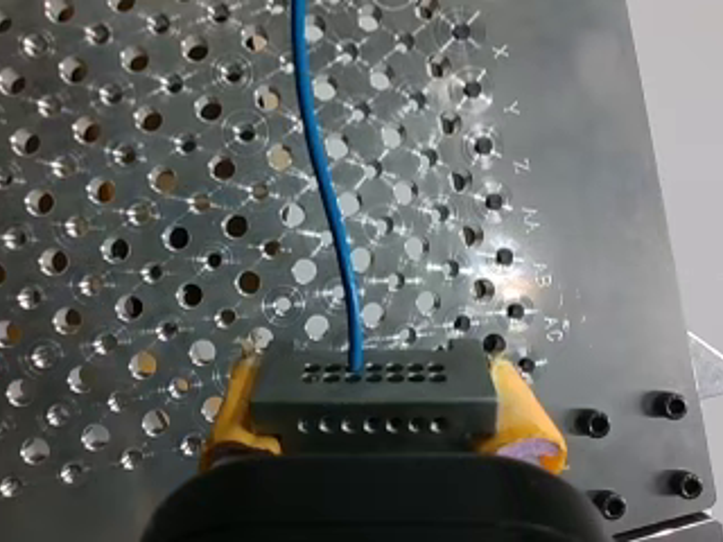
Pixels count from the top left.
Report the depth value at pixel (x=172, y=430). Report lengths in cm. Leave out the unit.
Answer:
23.0
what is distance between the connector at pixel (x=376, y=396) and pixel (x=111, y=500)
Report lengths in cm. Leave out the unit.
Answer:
15.9
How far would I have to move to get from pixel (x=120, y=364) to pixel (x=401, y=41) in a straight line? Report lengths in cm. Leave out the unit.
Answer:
14.6
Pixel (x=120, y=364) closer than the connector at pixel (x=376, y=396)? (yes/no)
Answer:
no
